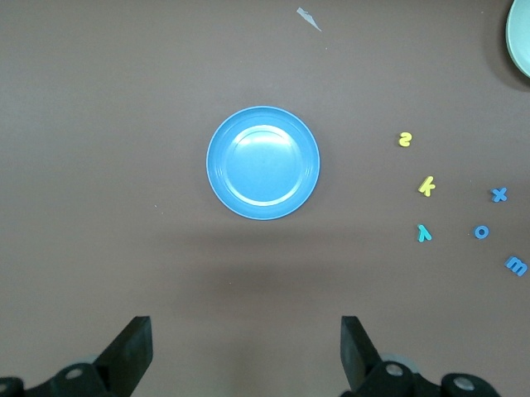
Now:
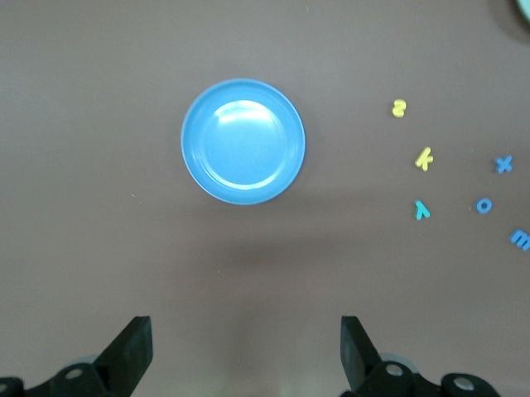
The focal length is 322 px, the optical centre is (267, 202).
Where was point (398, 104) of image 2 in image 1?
[405, 136]
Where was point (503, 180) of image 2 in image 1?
[498, 209]
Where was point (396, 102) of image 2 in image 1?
[402, 134]
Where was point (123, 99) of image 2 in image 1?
[156, 118]
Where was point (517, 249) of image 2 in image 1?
[512, 274]
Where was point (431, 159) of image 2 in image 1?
[433, 186]
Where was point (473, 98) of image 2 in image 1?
[471, 133]
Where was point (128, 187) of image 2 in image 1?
[153, 198]
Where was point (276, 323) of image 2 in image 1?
[282, 337]
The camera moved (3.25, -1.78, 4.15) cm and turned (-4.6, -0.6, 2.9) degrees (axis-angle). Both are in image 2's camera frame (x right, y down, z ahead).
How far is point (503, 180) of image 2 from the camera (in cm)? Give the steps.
Same point in image 1: (498, 209)
Lens distortion: small
Corrected for the turn = (498, 209) rotated by (4.6, 0.6, -2.9) degrees = (503, 171)
Parallax in y = 171 - 180 = -9 px, too small to triangulate
Estimated depth ≈ 54.0 cm
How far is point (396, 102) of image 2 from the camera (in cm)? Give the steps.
Same point in image 1: (402, 134)
Lens distortion: small
Corrected for the turn = (402, 134) rotated by (4.6, 0.6, -2.9) degrees = (405, 99)
Parallax in x = 405 - 396 = 9 px, too small to triangulate
Estimated depth ≈ 51.1 cm
